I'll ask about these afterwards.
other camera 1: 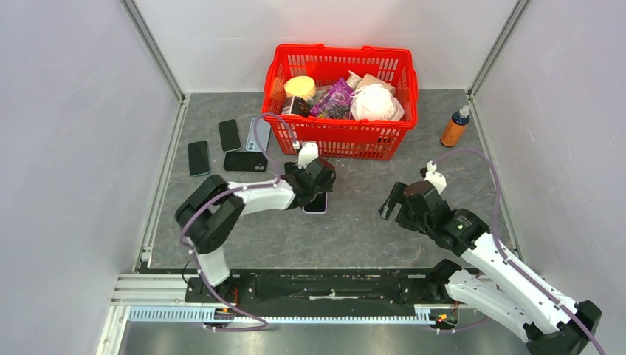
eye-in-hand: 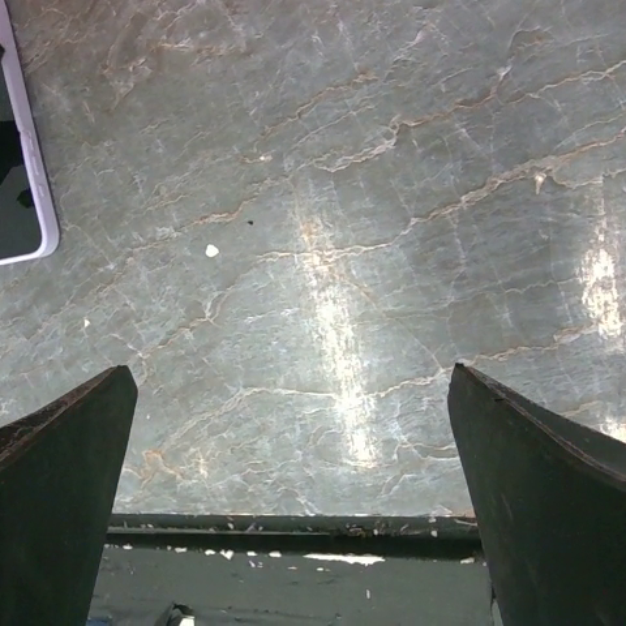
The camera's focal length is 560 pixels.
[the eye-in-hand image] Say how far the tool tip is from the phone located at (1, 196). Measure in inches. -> 10.0 inches
